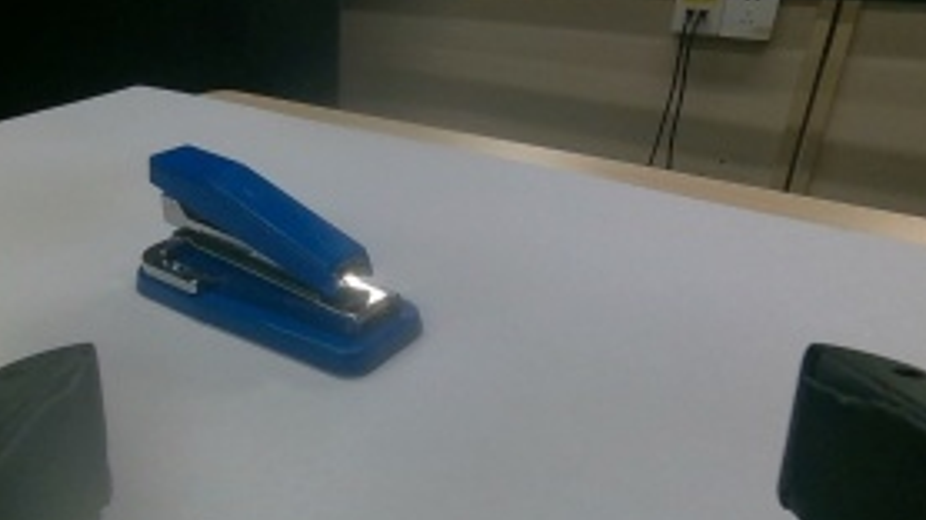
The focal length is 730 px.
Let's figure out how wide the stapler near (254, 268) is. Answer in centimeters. 5.8 cm
